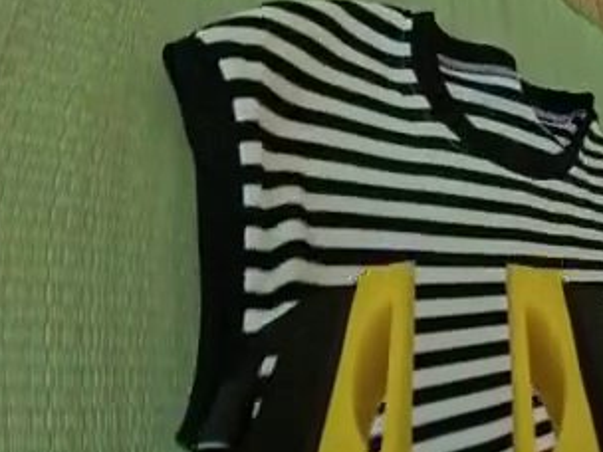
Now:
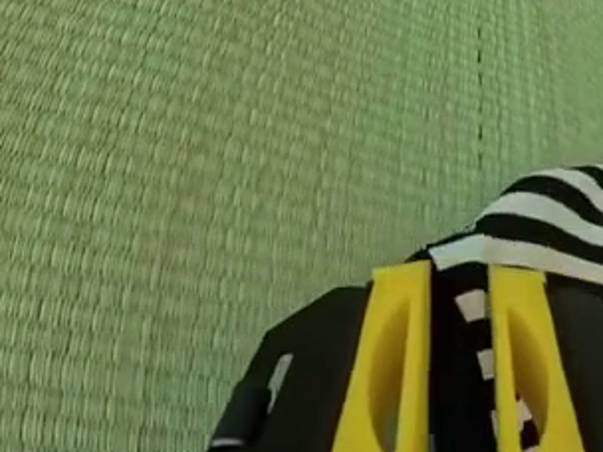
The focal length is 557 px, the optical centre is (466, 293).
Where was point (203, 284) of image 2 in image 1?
[37, 46]
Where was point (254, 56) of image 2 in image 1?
out of view
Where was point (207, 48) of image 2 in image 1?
out of view
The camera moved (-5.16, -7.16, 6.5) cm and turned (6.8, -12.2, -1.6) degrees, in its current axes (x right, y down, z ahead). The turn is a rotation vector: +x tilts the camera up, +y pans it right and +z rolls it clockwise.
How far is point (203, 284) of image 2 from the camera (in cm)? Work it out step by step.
Same point in image 1: (37, 46)
Lens distortion: too large to triangulate
Depth ≈ 13.2 cm
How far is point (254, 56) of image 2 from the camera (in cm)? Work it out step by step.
Same point in image 1: out of view, so can't triangulate
Depth ≈ 15.7 cm
